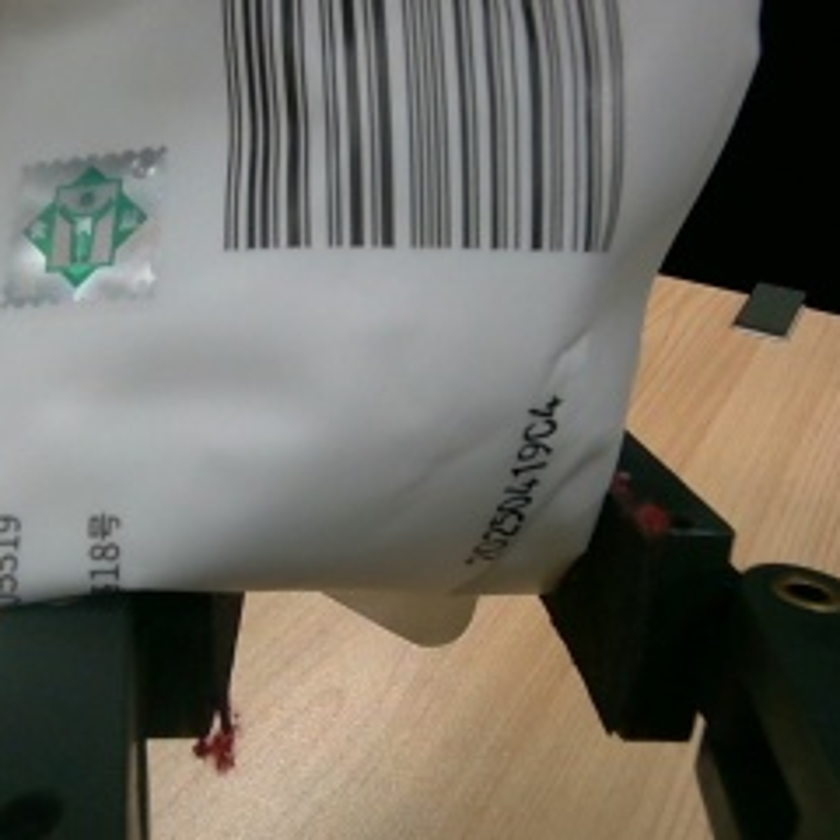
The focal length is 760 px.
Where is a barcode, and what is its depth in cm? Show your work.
Location: (425, 113)
Edges: (229, 126), (621, 126)
Size in the image = 621 - 229 = 392 px
Real size ≈ 2.7 cm
Distance = focal length · real size / size in the image = 760 · 2.7 / 392 = 5.2 cm
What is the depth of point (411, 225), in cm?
5.3
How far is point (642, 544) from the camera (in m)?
0.067
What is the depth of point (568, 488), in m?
0.062
